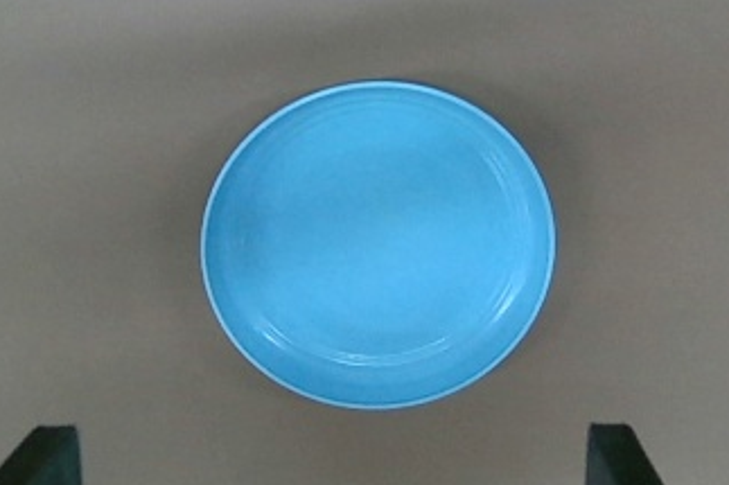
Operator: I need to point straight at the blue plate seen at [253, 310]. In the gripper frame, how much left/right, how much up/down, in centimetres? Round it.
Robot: Go 7 centimetres left and 8 centimetres down.
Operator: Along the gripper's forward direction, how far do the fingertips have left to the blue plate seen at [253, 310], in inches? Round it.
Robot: Estimated 13 inches.
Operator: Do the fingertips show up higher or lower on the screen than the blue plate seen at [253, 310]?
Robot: The fingertips are lower in the image.
